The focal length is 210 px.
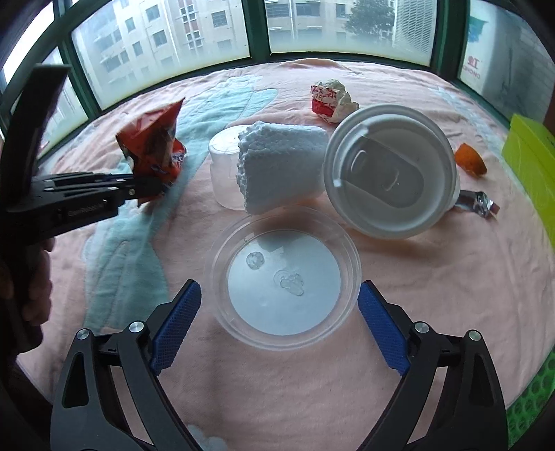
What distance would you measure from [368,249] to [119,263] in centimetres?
21.2

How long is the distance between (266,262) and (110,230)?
0.593 ft

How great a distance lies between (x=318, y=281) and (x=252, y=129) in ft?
0.348

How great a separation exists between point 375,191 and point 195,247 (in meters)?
0.135

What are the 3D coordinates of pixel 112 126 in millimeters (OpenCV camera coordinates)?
(-412, -241, 367)

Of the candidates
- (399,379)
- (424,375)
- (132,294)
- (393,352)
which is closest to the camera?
(424,375)

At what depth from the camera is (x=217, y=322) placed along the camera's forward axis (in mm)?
123

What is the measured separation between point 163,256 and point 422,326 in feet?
0.581

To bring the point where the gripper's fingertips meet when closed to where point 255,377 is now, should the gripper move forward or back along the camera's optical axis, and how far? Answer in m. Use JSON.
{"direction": "back", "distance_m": 0.028}

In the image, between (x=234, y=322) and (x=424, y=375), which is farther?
(x=234, y=322)

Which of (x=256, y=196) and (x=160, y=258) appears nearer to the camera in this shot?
(x=256, y=196)

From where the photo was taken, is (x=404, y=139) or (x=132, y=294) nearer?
(x=404, y=139)

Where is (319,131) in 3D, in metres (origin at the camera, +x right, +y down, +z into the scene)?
(0.027, -0.063, 0.133)

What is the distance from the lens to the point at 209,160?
0.218 m

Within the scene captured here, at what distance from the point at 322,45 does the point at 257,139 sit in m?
0.588

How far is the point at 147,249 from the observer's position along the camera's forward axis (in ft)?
0.525

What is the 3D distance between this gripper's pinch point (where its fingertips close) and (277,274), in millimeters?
10

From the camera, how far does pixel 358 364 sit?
9.9 cm

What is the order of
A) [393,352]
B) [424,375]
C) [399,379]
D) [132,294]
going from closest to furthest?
[424,375] < [393,352] < [399,379] < [132,294]

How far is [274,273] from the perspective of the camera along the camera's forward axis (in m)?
0.139

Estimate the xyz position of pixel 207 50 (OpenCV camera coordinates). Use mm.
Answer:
(-205, -496, 435)

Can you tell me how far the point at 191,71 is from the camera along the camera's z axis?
1.558ft

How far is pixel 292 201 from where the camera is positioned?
14.7cm

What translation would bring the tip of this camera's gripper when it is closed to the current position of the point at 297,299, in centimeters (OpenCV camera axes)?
(1.0, 1.1, -0.2)

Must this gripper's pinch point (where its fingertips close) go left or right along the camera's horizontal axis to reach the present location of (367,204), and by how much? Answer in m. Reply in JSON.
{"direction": "right", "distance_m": 0.054}

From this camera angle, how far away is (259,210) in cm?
14.1

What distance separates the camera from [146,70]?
43.7 centimetres
